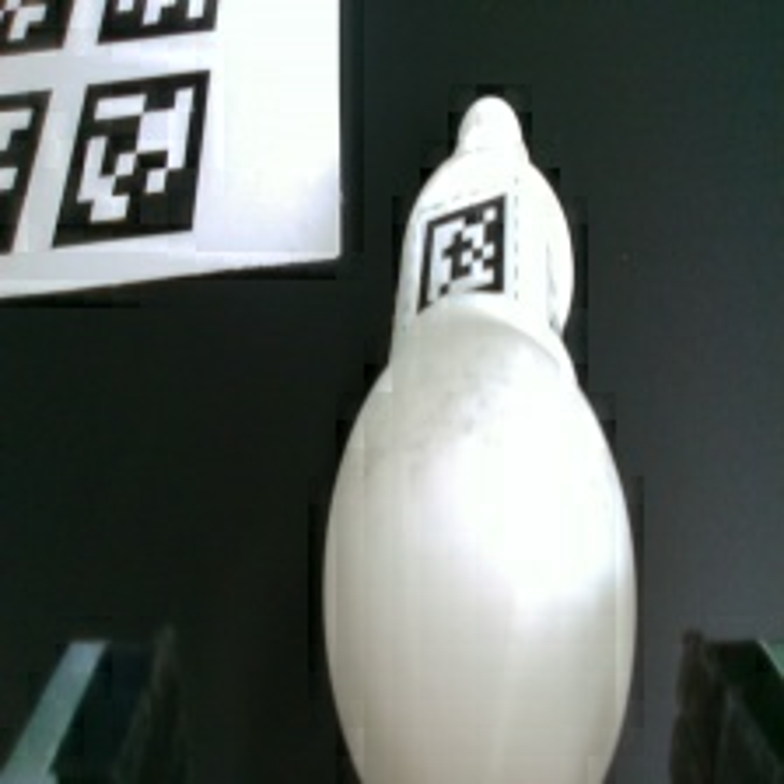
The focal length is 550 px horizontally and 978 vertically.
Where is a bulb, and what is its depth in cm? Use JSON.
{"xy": [481, 600], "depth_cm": 8.7}
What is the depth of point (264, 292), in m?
0.180
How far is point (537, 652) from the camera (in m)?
0.087
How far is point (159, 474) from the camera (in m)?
0.158
